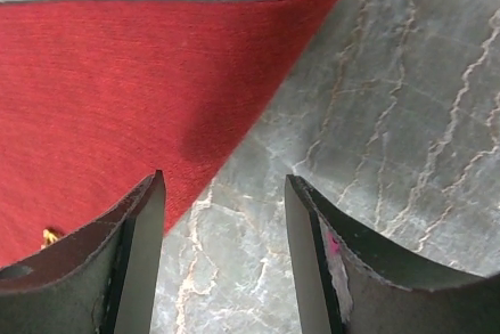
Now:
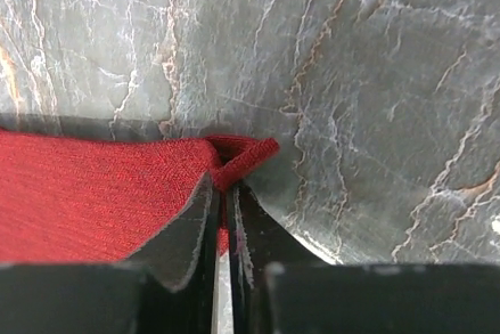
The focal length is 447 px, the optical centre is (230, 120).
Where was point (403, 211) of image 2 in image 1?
[481, 20]
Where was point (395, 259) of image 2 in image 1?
[467, 83]
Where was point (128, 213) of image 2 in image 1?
[163, 81]
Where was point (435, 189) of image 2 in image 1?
out of view
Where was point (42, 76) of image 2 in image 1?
out of view
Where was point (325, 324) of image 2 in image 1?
on the gripper
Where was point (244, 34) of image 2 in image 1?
out of view
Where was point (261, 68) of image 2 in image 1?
out of view
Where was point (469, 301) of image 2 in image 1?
on the gripper
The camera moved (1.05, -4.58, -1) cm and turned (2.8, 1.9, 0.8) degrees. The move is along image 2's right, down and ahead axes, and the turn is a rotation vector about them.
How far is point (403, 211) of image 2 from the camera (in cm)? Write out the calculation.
Same point in image 1: (481, 20)
Lens distortion: small
With the camera's turn undone = (481, 20) rotated by (-2.8, -1.9, -0.8) degrees = (458, 41)
Disparity in y = 41 - 211 = -170 px
Pixels from centre = 41 - 120 = -79 px
Depth = (focal length * move down - pixels from centre * move ahead) / disparity = (447 * (-4.58) - (-79) * (-1)) / (-170) = (-2047.26 - 79) / (-170) = -2126.26 / (-170) = 12.5 cm
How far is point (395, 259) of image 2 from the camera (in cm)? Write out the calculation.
Same point in image 1: (467, 83)
Lens distortion: small
With the camera's turn undone = (467, 83) rotated by (-2.8, -1.9, -0.8) degrees = (447, 102)
Disparity in y = 102 - 259 = -157 px
Pixels from centre = 102 - 120 = -18 px
Depth = (focal length * move down - pixels from centre * move ahead) / disparity = (447 * (-4.58) - (-18) * (-1)) / (-157) = (-2047.26 - 18) / (-157) = -2065.26 / (-157) = 13.2 cm
